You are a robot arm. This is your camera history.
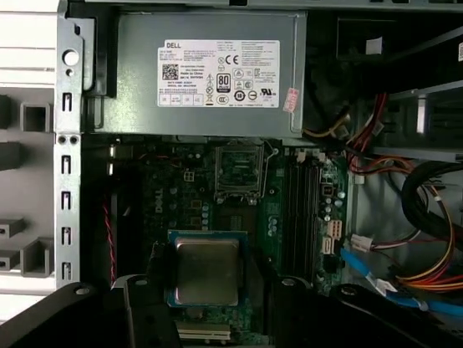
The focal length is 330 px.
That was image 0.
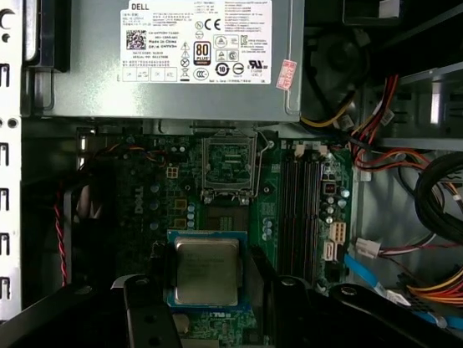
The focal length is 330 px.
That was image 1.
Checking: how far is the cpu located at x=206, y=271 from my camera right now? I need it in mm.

160

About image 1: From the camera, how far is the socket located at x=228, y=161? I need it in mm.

312

